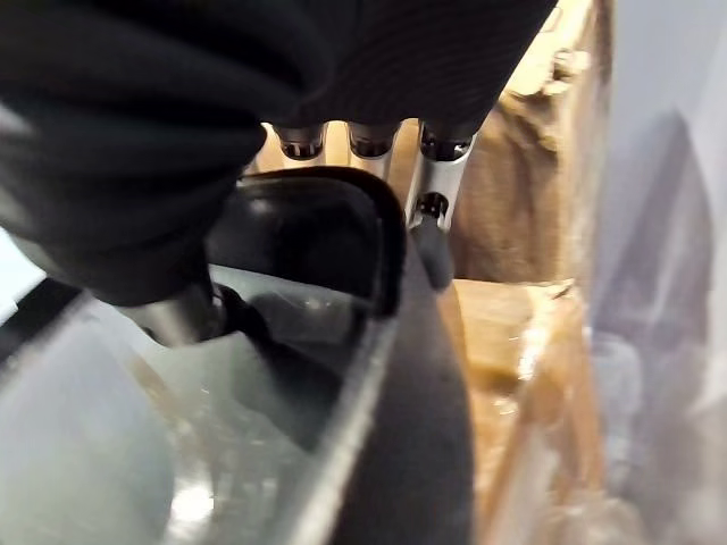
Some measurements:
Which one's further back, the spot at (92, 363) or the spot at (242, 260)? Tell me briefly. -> The spot at (92, 363), I'd say.
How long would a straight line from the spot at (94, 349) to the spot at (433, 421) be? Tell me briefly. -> Around 143 millimeters, point to point.
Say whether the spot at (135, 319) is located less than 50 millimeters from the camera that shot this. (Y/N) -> N.
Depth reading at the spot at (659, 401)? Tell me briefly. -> Roughly 409 millimeters from the viewpoint.
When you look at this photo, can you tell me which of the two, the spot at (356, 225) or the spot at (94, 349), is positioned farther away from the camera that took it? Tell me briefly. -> The spot at (94, 349) lies farther out.
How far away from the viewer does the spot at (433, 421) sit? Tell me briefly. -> I'd estimate 90 millimeters.
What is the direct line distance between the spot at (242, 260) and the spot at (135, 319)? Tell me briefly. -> Around 51 millimeters.
